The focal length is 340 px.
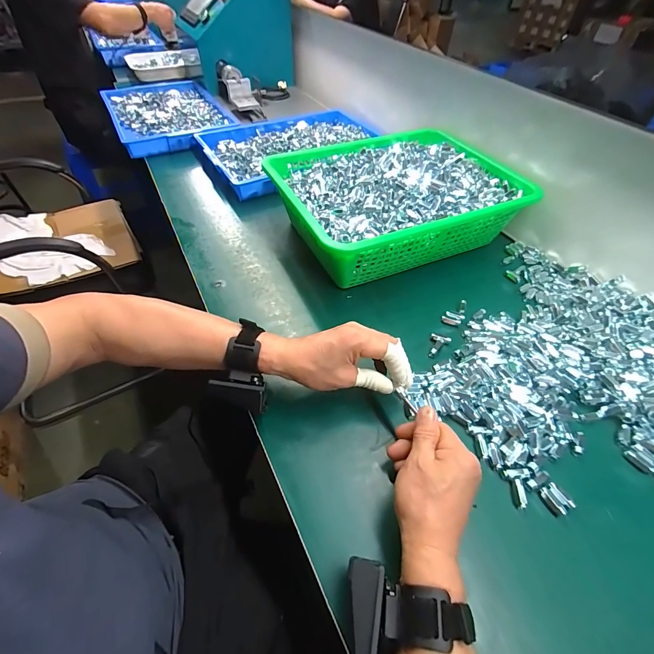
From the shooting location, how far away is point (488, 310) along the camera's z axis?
0.527m

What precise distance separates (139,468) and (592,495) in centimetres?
59.1

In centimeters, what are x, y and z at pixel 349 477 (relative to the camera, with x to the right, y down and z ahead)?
(2.5, 16.2, 37.2)

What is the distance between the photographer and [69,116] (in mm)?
1319

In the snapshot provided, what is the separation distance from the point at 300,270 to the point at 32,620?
19.12 inches

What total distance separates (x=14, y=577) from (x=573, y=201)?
0.784m

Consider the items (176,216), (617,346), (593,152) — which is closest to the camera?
(617,346)

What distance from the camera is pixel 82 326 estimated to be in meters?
0.343

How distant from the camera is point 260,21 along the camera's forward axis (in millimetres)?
1000

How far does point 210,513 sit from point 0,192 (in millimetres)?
2308

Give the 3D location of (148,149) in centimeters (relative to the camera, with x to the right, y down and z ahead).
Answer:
(-43.4, -43.1, 83.6)

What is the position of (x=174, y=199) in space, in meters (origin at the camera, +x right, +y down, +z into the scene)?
(-0.323, -0.269, 0.728)

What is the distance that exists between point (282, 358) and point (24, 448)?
119.9 cm

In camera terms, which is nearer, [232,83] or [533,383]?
[533,383]

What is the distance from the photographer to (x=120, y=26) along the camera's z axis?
4.109ft

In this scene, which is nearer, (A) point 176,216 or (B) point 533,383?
(B) point 533,383

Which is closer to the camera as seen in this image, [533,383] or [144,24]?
[533,383]

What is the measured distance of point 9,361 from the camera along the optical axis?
27.1 cm

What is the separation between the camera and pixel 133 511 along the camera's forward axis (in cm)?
43.7

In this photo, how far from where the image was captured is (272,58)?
1090mm

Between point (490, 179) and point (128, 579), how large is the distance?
0.748 m

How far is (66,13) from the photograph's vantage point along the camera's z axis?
1.187 m

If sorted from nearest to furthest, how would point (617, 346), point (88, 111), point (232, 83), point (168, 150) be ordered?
point (617, 346)
point (168, 150)
point (232, 83)
point (88, 111)
